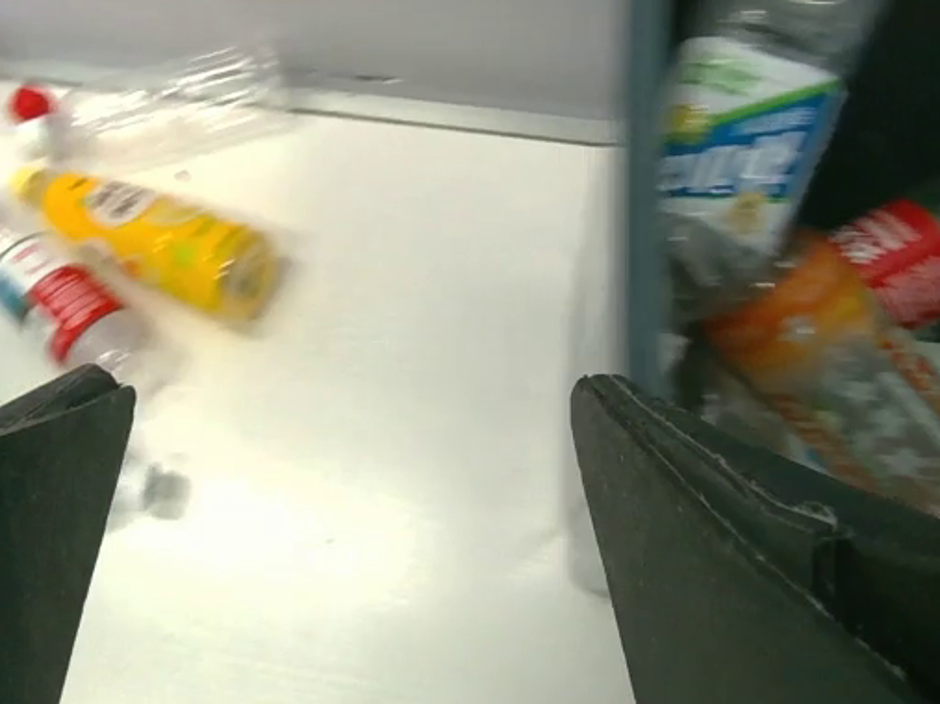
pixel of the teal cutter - can't see any teal cutter
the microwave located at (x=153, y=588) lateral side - can't see any microwave
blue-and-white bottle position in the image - (x=746, y=134)
